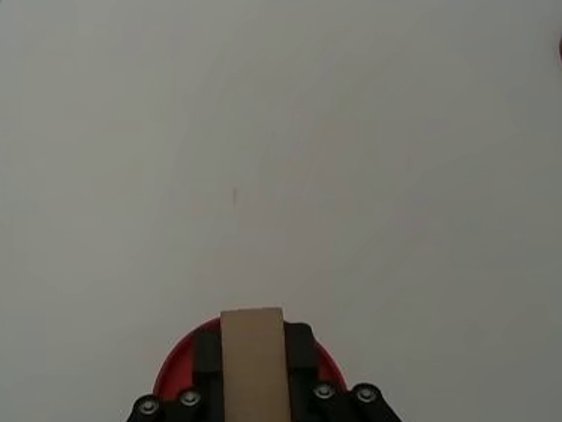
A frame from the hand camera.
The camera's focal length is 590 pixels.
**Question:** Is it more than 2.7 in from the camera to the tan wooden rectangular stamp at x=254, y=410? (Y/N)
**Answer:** Y.

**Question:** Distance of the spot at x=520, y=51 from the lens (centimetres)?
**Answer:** About 30.3 cm.

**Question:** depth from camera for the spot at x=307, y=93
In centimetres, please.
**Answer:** About 26.3 cm.

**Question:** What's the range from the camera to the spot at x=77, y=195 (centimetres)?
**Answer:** About 21.7 cm.

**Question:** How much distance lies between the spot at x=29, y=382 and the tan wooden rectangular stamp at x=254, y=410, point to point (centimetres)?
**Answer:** About 7.8 cm.

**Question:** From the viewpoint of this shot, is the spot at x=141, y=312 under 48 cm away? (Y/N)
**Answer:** Y.

